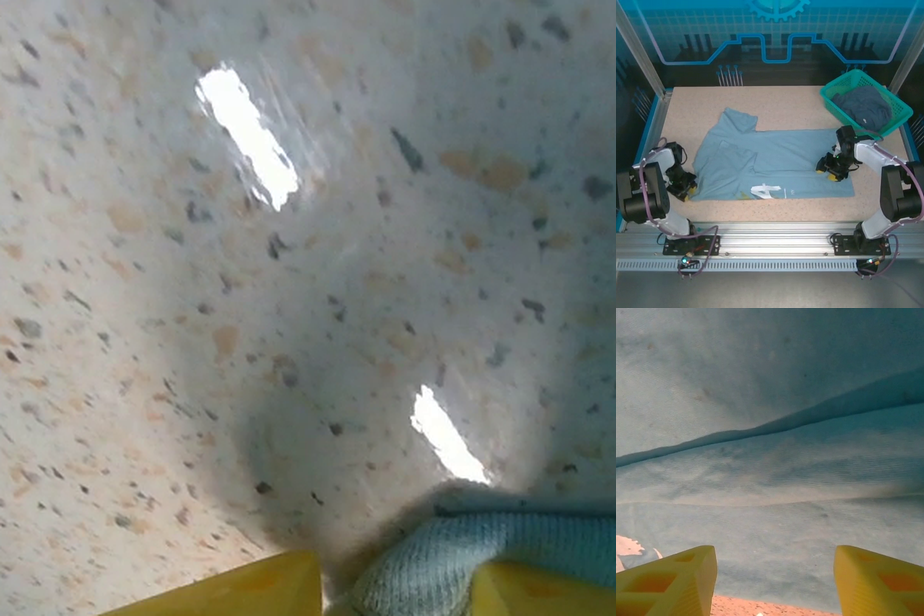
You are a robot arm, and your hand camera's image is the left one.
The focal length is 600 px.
Need depth of the pale t-shirt at (407, 588) from the camera. Answer: The pale t-shirt at (407, 588) sits about 86 mm away.
What lateral offset separates the pale t-shirt at (407, 588) from the gripper's fingertips? Answer: Best guess: 1 mm right.
